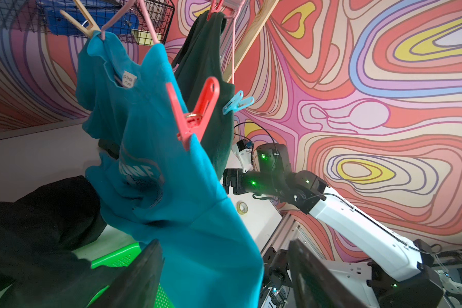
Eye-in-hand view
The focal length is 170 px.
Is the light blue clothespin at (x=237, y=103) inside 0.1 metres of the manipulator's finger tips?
no
